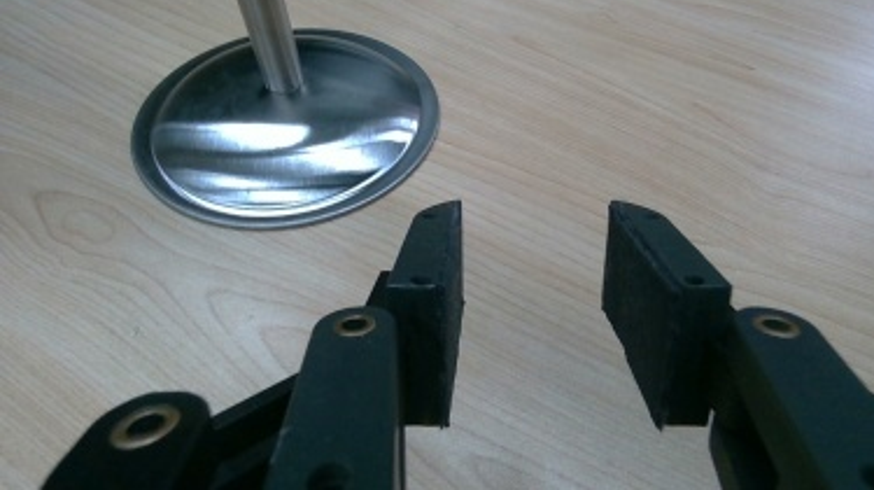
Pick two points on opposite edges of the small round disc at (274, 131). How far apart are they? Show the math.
True size: about 14.3 cm
Endpoints: (133, 153), (437, 106)
Size in pixels = sqrt((437 - 133)^2 + (153 - 106)^2) = 308 px
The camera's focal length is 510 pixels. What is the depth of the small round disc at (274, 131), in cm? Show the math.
Depth = focal length * true size / size in pixels = 510 * 14.3 / 308 = 23.7 cm
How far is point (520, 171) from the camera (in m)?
0.245
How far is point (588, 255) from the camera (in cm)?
21.8
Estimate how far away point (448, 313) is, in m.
0.080
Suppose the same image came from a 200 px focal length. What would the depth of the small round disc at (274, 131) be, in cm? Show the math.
Depth = focal length * true size / size in pixels = 200 * 14.3 / 308 = 9.3 cm
